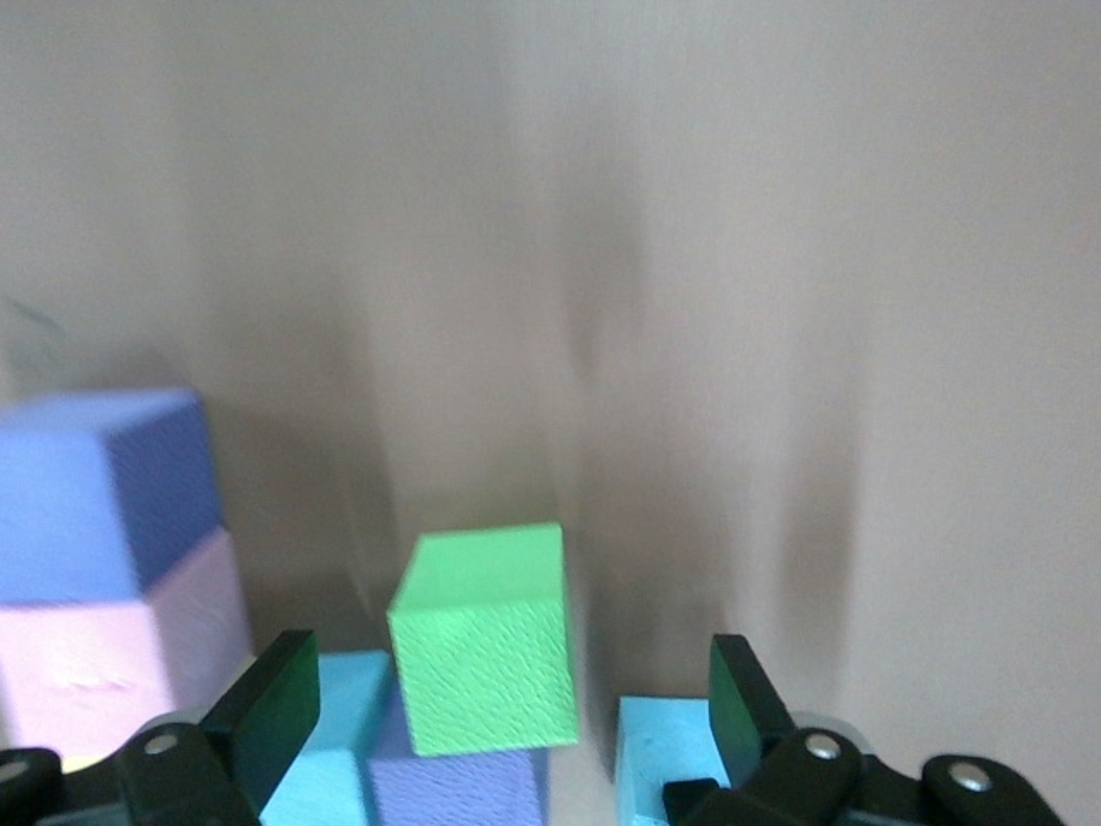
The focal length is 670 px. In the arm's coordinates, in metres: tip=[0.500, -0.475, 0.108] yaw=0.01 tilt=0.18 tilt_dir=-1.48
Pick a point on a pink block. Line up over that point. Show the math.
Pink block: pixel (93, 670)
Going straight down, the gripper lands at: (526, 498)
Offset right in the image ~ -0.149 m
Offset up in the image ~ -0.038 m
Image right, in the arm's axes = (cos(yaw), sin(yaw)) = (cos(0.01), sin(0.01)) = (1.000, 0.010)
Image up, in the arm's axes = (-sin(yaw), cos(yaw)) = (-0.010, 1.000)
Move = offset right * image right + offset up * image up = -0.149 * (1.000, 0.010) + (-0.038) * (-0.010, 1.000) = (-0.149, -0.039) m
Goal = tip + move = (0.500, -0.475) + (-0.149, -0.039) = (0.351, -0.514) m
Distance to move = sqrt((-0.149)**2 + (-0.039)**2) = 0.154 m
Already lined up (within 0.02 m)? 0.154 >= 0.02, so no
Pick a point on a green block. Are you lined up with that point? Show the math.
Green block: pixel (479, 610)
Going straight down, the gripper lands at: (526, 498)
Offset right in the image ~ -0.015 m
Offset up in the image ~ -0.016 m
Image right, in the arm's axes = (cos(yaw), sin(yaw)) = (cos(0.01), sin(0.01)) = (1.000, 0.010)
Image up, in the arm's axes = (-sin(yaw), cos(yaw)) = (-0.010, 1.000)
Move = offset right * image right + offset up * image up = -0.015 * (1.000, 0.010) + (-0.016) * (-0.010, 1.000) = (-0.015, -0.016) m
Goal = tip + move = (0.500, -0.475) + (-0.015, -0.016) = (0.485, -0.491) m
Distance to move = sqrt((-0.015)**2 + (-0.016)**2) = 0.022 m
Lined up (within 0.02 m)? 0.022 >= 0.02, so no
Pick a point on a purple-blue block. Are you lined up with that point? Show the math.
Purple-blue block: pixel (491, 787)
Going straight down, the gripper lands at: (526, 498)
Offset right in the image ~ -0.015 m
Offset up in the image ~ -0.092 m
Image right, in the arm's axes = (cos(yaw), sin(yaw)) = (cos(0.01), sin(0.01)) = (1.000, 0.010)
Image up, in the arm's axes = (-sin(yaw), cos(yaw)) = (-0.010, 1.000)
Move = offset right * image right + offset up * image up = -0.015 * (1.000, 0.010) + (-0.092) * (-0.010, 1.000) = (-0.014, -0.092) m
Goal = tip + move = (0.500, -0.475) + (-0.014, -0.092) = (0.486, -0.567) m
Distance to move = sqrt((-0.014)**2 + (-0.092)**2) = 0.093 m
Lined up (within 0.02 m)? 0.093 >= 0.02, so no
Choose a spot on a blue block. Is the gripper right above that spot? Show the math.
Blue block: pixel (109, 489)
Going straight down, the gripper lands at: (526, 498)
Offset right in the image ~ -0.133 m
Offset up in the image ~ 0.028 m
Image right, in the arm's axes = (cos(yaw), sin(yaw)) = (cos(0.01), sin(0.01)) = (1.000, 0.010)
Image up, in the arm's axes = (-sin(yaw), cos(yaw)) = (-0.010, 1.000)
Move = offset right * image right + offset up * image up = -0.133 * (1.000, 0.010) + 0.028 * (-0.010, 1.000) = (-0.133, 0.027) m
Goal = tip + move = (0.500, -0.475) + (-0.133, 0.027) = (0.367, -0.448) m
Distance to move = sqrt((-0.133)**2 + 0.027**2) = 0.136 m
Lined up (within 0.02 m)? 0.136 >= 0.02, so no
